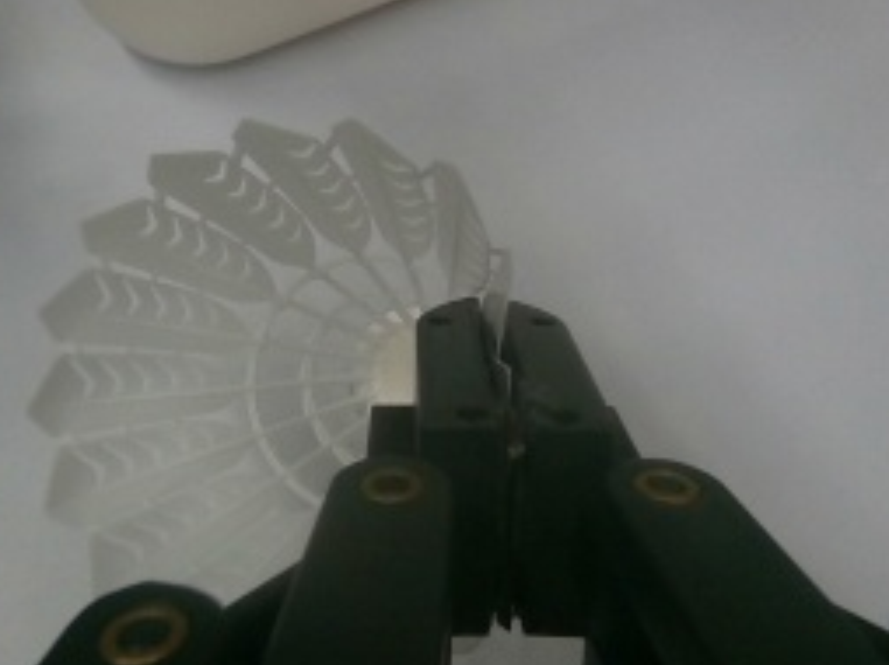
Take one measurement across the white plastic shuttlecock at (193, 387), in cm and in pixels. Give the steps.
Real size ≈ 10.2 cm
Opposite edges: (86, 526), (383, 141)
Size in the image = sqrt((383 - 86)^2 + (526 - 141)^2) = 486 px
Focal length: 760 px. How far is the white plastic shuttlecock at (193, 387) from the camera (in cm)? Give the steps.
Distance from the camera = focal length * real size / size in the image = 760 * 10.2 / 486 = 16.0 cm
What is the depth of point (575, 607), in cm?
7.9
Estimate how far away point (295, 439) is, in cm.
16.1
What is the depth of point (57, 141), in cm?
19.9
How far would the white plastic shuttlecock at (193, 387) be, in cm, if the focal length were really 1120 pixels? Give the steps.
Distance from the camera = focal length * real size / size in the image = 1120 * 10.2 / 486 = 23.5 cm
